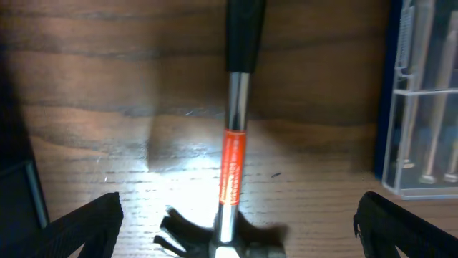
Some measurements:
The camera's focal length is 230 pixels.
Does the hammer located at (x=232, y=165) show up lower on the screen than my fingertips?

no

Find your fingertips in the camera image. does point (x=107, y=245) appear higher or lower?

lower

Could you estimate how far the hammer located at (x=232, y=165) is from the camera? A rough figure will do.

10 cm

